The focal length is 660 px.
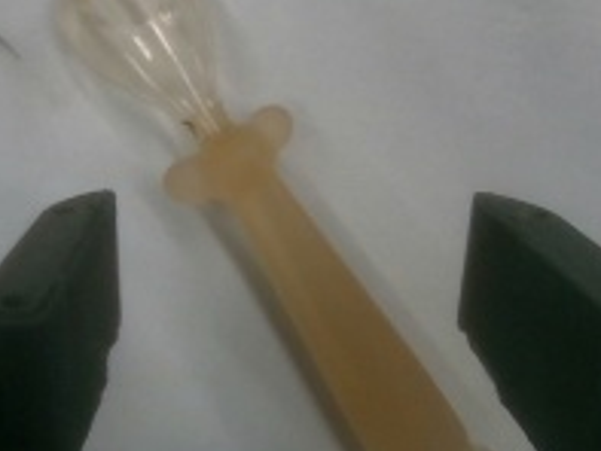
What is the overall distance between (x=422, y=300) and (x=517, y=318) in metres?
0.054

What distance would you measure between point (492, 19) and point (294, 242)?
0.066m

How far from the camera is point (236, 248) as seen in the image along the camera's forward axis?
138mm

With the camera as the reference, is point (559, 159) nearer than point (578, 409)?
No

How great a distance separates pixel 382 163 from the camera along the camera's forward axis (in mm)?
144

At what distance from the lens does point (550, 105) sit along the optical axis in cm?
15.0

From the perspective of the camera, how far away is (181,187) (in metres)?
0.134

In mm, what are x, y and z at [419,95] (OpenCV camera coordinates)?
(25, -28, 145)

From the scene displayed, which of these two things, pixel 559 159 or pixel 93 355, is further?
pixel 559 159

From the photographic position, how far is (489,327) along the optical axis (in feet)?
0.320

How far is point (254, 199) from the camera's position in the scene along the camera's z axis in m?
0.135

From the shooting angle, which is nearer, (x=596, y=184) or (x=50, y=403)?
(x=50, y=403)

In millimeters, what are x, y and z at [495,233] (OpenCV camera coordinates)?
(27, 1, 95)

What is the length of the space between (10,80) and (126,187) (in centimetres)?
3.3

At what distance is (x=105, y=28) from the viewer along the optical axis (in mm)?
136

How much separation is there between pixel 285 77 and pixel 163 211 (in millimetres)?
39

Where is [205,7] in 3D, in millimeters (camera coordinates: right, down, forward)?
(-20, -47, 139)

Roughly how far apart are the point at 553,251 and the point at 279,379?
7.1 cm

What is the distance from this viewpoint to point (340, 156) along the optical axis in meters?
0.142

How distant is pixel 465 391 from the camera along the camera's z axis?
0.474 ft

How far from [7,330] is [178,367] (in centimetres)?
7.4
